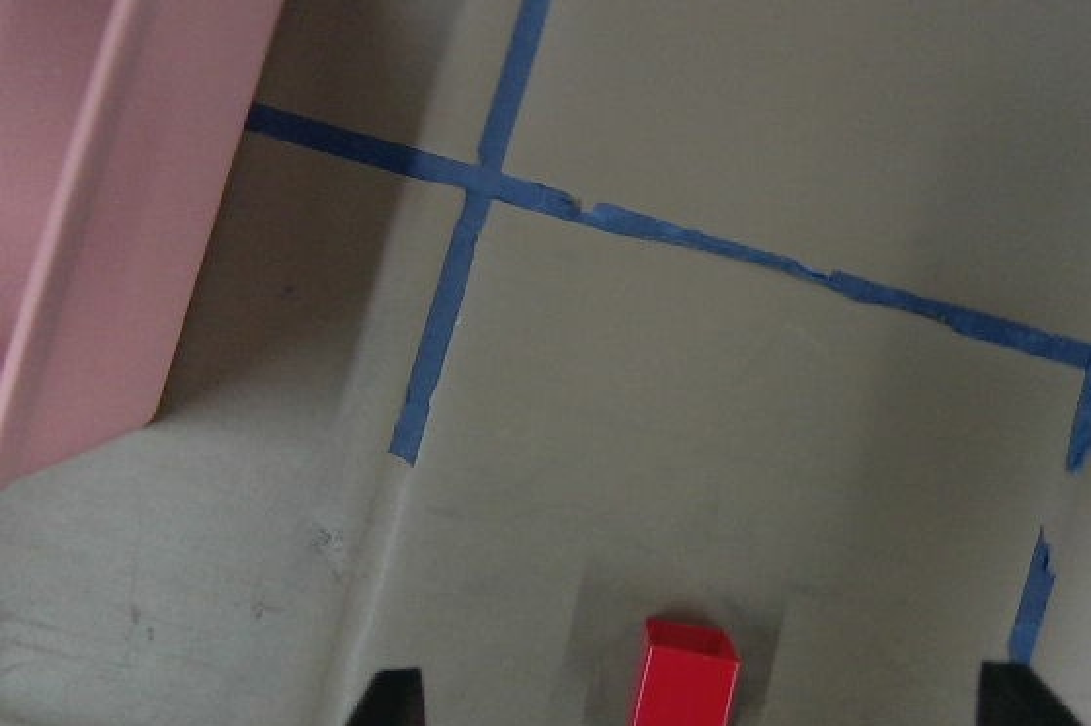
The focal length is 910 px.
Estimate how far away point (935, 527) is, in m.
0.328
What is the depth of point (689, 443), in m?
0.325
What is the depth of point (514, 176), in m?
0.322
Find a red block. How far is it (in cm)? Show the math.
Pixel: (691, 662)
Opposite edges: (636, 709), (726, 722)
Span in pixels = sqrt((726 - 636)**2 + (722 - 709)**2) = 91 px
Actual span ~ 3.0 cm
Distance = focal length * actual span / span in pixels = 910 * 3.0 / 91 = 30.0 cm
